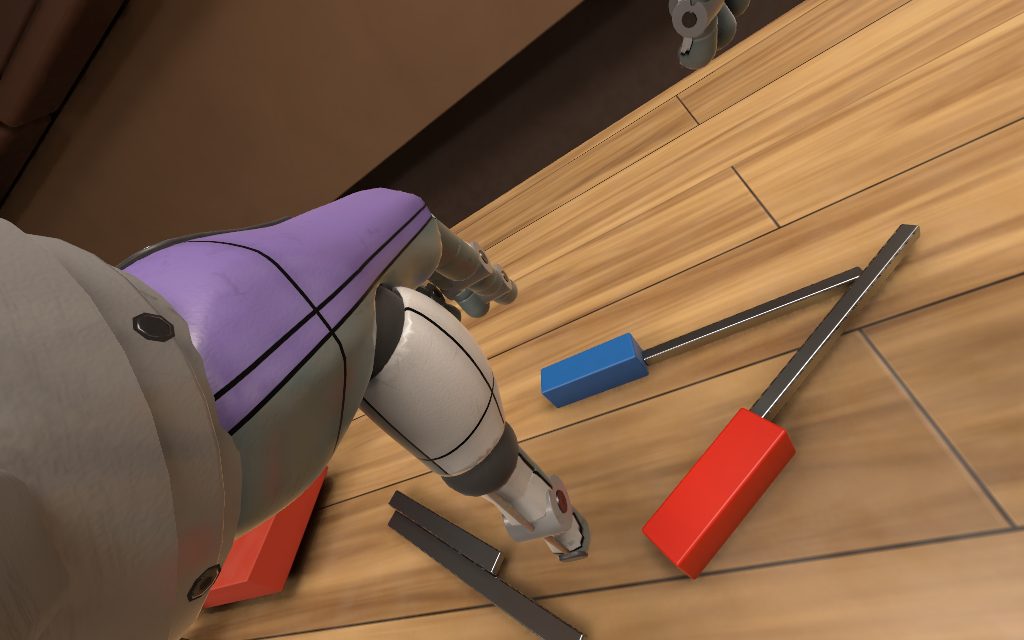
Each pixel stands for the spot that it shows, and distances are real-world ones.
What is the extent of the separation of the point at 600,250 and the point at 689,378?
0.809 ft

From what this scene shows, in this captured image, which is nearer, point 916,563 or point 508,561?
point 916,563

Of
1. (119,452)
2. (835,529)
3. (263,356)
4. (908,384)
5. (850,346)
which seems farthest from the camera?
(850,346)

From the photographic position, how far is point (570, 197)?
2.340 ft

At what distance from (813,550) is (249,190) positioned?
7.554ft

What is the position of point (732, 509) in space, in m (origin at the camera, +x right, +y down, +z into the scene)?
(0.139, 0.119, 0.268)

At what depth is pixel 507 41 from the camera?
1510mm

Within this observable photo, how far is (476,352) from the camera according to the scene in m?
0.100

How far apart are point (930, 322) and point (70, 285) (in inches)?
16.10

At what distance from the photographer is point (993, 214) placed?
0.307m

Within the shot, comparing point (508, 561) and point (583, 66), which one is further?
point (583, 66)

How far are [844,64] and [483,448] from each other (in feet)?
2.181

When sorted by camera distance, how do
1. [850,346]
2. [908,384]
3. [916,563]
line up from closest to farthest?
[916,563] < [908,384] < [850,346]

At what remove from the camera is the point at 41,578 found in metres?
0.027

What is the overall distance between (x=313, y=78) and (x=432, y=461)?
193.2 centimetres

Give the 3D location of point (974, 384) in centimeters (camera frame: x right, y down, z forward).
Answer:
(27.6, 3.9, 25.5)

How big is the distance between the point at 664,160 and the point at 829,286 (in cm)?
34.6

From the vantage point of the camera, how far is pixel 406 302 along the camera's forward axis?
91 millimetres

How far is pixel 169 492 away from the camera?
41 millimetres

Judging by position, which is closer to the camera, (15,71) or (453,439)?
(453,439)

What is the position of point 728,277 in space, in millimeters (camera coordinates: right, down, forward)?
(210, -41, 413)

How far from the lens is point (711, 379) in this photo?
357mm

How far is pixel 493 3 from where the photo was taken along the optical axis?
143.6 cm
